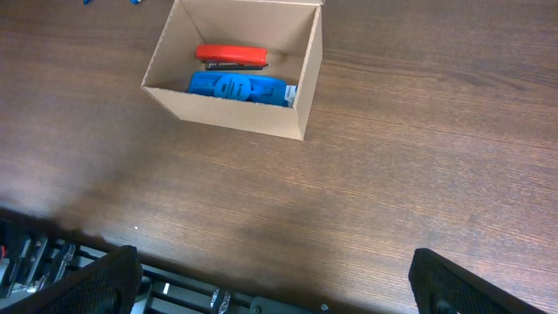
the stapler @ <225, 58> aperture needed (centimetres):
3
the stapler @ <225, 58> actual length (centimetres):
10
